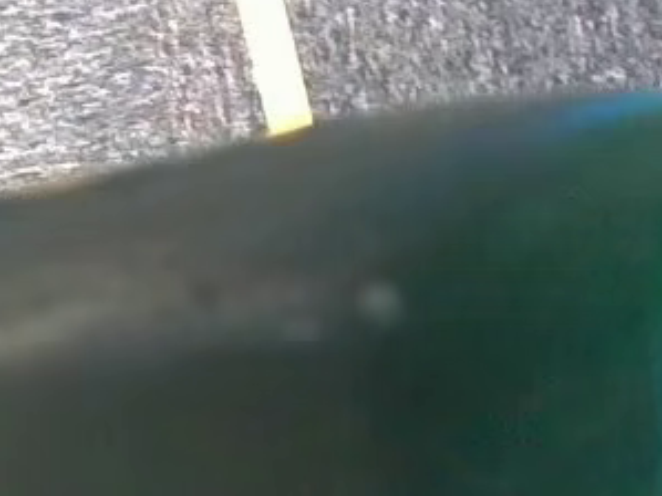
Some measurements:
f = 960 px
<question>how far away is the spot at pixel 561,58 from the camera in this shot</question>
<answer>Approx. 580mm.</answer>
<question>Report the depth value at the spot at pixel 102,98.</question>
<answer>Approx. 601mm.</answer>
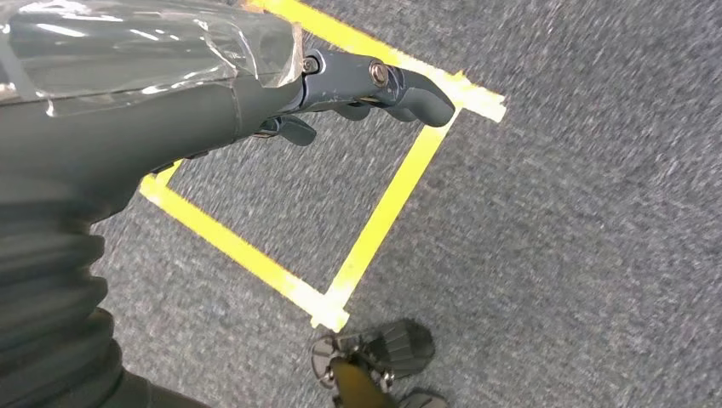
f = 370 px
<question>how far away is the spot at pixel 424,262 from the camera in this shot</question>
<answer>Approx. 610mm.</answer>
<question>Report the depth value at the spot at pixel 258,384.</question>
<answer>Approx. 663mm.</answer>
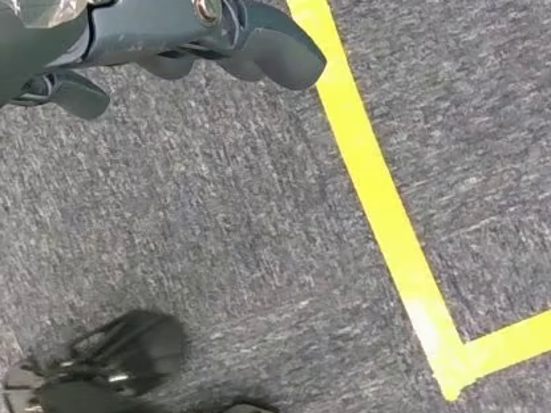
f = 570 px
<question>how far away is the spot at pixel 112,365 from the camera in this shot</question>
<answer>Approx. 624mm.</answer>
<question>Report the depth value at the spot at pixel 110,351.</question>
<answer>Approx. 623mm.</answer>
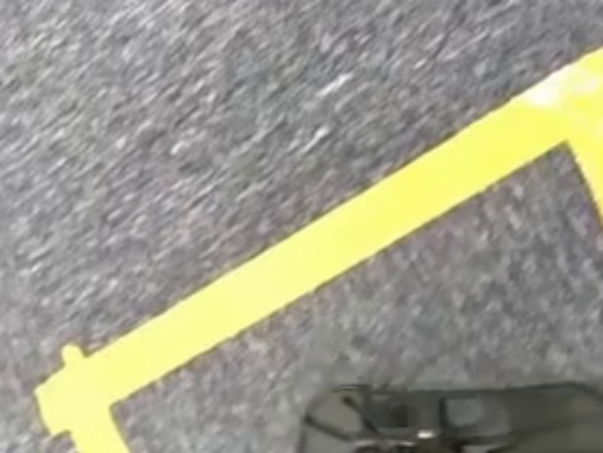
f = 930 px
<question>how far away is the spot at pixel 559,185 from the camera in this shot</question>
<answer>Approx. 564mm.</answer>
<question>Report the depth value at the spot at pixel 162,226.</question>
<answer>Approx. 679mm.</answer>
